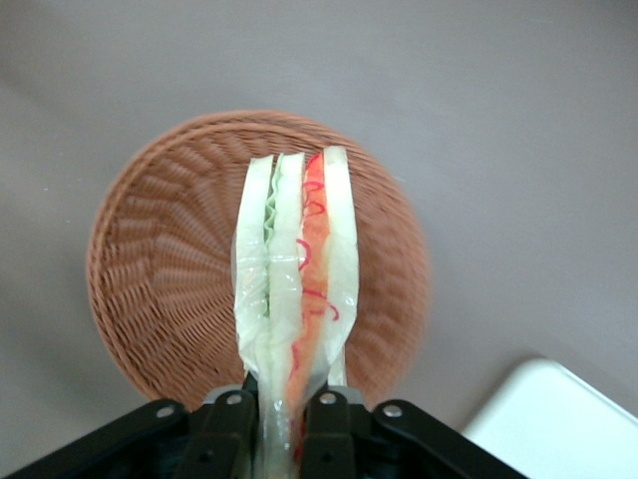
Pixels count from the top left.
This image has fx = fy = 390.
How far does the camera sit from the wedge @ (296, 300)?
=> The depth is 13.6 centimeters.
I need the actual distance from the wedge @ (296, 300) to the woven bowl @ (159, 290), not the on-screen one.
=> ~28.2 centimeters
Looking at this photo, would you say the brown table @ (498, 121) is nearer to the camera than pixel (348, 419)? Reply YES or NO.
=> NO
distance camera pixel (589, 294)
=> Close to 37.3 centimeters.
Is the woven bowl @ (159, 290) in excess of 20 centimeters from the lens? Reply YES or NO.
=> YES
